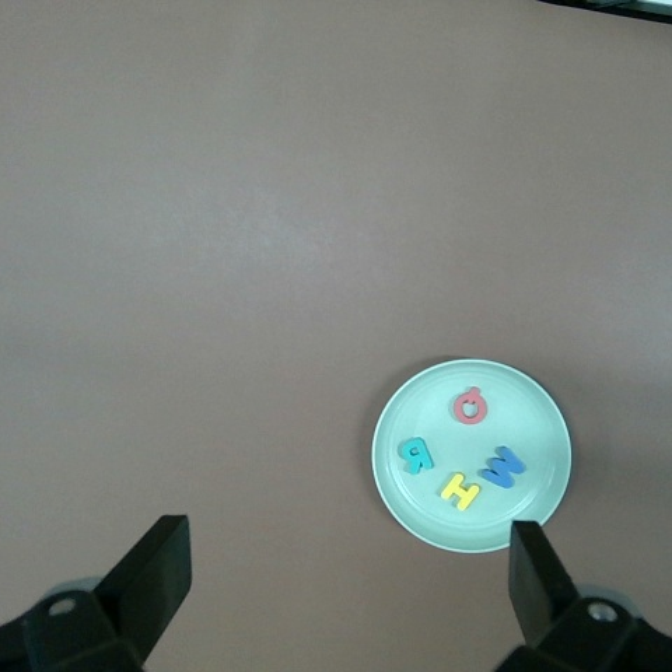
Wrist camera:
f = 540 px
Do I correct left or right to get aligned with the mint green plate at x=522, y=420? Answer: right
Estimate how much forward motion is left before the fingertips come level with the mint green plate. Report lengths in centimetres. Leave out the unit. Answer: 39.0
